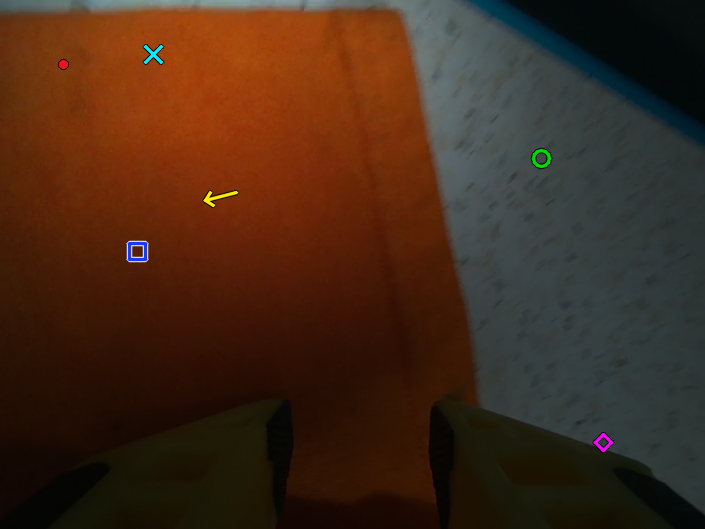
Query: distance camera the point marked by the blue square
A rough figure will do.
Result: 9 centimetres
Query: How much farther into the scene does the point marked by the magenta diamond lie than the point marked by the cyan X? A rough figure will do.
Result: 5 centimetres
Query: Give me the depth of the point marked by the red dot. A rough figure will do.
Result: 8 centimetres
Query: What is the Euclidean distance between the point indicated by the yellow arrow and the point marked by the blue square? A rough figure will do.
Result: 2 centimetres
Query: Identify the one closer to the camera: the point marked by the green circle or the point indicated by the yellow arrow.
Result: the point indicated by the yellow arrow
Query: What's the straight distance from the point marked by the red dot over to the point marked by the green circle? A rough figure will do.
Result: 13 centimetres
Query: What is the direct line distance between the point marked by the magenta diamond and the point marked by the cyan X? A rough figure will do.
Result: 17 centimetres
